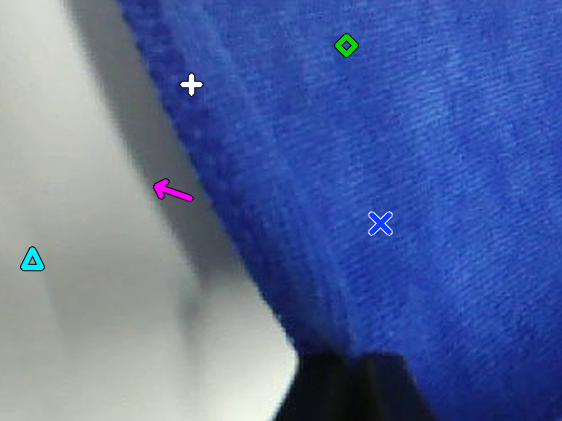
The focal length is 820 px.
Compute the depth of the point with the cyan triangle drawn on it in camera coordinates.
About 13.7cm.
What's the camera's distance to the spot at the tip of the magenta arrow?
I'd estimate 14.8cm.
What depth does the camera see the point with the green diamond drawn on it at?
It's roughly 16.1cm from the lens.
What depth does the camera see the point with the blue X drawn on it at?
About 15.7cm.
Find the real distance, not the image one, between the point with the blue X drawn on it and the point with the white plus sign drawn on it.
I'd say 4.5cm.
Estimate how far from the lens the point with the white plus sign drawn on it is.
That's 14.1cm.
